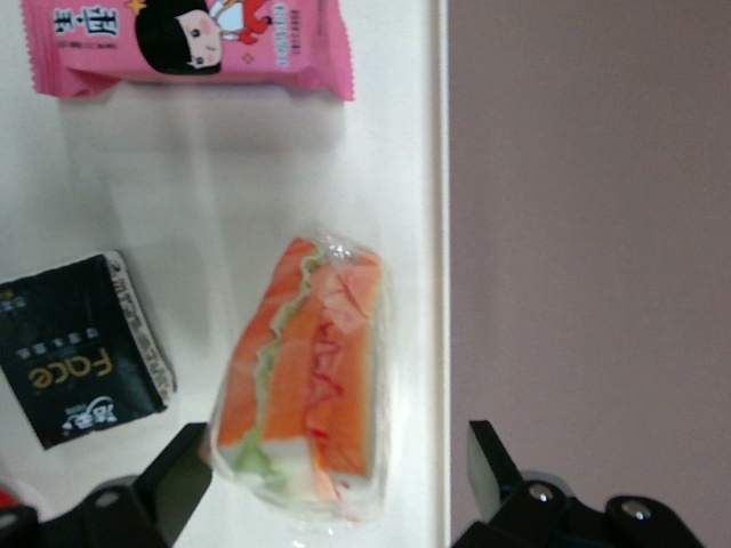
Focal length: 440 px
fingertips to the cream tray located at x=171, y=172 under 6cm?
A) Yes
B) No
B)
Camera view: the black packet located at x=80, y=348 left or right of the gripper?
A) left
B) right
A)
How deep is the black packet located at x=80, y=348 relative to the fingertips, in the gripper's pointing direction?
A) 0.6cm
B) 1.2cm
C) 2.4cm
C)
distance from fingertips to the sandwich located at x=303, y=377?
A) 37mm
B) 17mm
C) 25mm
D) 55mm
A)
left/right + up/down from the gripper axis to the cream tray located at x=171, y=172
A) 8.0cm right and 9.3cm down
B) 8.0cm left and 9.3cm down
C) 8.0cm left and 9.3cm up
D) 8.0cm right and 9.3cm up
C)
